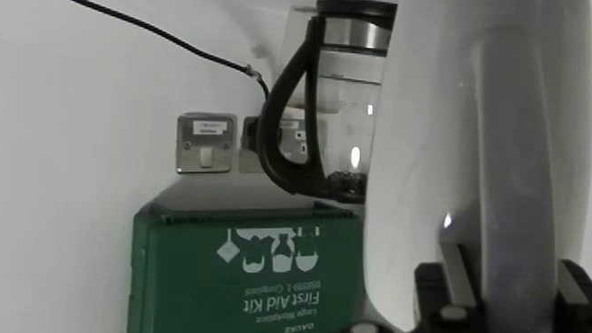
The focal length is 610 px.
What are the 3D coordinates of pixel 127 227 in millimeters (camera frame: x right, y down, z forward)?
(-229, 86, 882)

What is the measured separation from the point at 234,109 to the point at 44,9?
0.27 metres

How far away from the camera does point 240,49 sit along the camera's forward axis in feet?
2.98

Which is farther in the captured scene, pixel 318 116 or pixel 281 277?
pixel 281 277

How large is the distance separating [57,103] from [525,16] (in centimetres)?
74.7

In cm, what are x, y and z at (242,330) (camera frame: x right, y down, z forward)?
(-7.3, 23.2, 86.8)

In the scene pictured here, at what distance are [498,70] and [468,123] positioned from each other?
0.02m

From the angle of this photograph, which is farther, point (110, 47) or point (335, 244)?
point (335, 244)

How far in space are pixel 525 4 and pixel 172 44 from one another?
2.471ft

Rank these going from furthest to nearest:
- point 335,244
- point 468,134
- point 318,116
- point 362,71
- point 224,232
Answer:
point 335,244, point 224,232, point 318,116, point 362,71, point 468,134

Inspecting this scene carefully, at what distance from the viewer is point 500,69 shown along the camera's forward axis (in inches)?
5.64

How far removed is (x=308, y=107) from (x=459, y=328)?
651mm

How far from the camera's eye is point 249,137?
37.05 inches

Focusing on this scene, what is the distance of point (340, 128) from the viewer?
75.9 cm

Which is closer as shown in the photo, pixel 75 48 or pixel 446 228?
pixel 446 228

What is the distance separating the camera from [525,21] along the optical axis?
0.15 meters

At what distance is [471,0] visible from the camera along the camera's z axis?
0.499 feet

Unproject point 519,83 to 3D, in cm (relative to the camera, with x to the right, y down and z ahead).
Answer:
(5.3, -2.0, 14.1)

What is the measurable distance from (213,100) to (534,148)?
0.79 meters

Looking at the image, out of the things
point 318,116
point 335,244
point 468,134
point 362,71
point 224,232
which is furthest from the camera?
point 335,244

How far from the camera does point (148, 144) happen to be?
0.87 m

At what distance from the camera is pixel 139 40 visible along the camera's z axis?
83.9 cm

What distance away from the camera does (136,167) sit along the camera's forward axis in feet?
2.86
